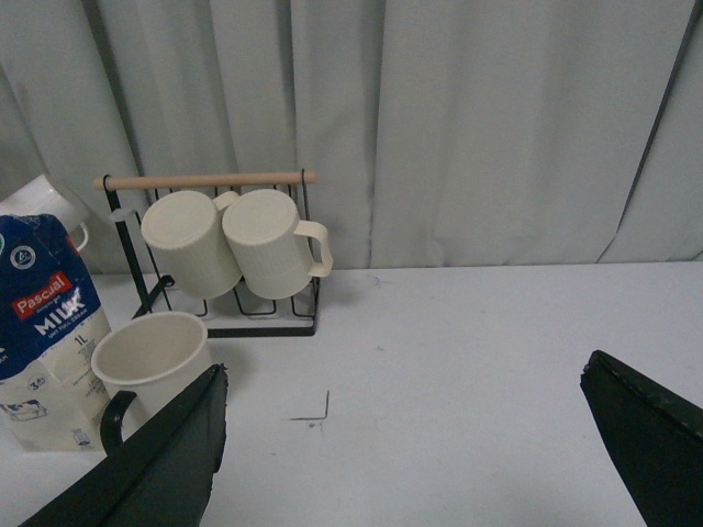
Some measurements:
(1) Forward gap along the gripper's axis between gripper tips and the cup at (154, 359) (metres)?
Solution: 0.244 metres or so.
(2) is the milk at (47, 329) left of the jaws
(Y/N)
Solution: Y
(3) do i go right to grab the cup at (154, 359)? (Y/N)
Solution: N
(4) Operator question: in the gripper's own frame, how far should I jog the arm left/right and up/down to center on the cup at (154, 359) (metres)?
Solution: The in-plane displacement from the gripper axis to the cup at (154, 359) amounts to 0.200 metres to the left and 0.217 metres down.
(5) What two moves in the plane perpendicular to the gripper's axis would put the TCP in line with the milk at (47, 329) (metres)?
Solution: Move the gripper 0.239 metres to the left and 0.135 metres down.
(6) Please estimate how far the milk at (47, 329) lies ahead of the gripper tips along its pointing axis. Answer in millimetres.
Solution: About 184 millimetres along the axis.
